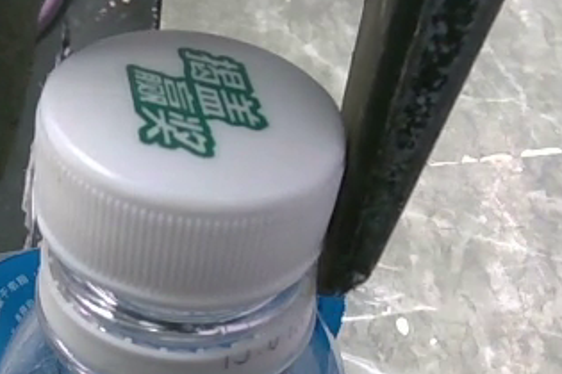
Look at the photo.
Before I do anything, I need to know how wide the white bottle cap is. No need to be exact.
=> 3 centimetres.
